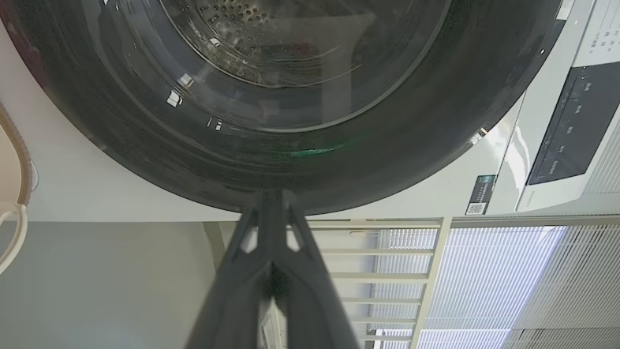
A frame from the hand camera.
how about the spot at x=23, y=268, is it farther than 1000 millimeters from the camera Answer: no
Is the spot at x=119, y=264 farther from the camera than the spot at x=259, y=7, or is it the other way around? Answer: the spot at x=119, y=264
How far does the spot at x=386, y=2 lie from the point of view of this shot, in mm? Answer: 383 millimeters
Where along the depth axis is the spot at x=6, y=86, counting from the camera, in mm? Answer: 393 millimeters
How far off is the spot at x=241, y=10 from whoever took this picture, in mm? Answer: 400 millimeters
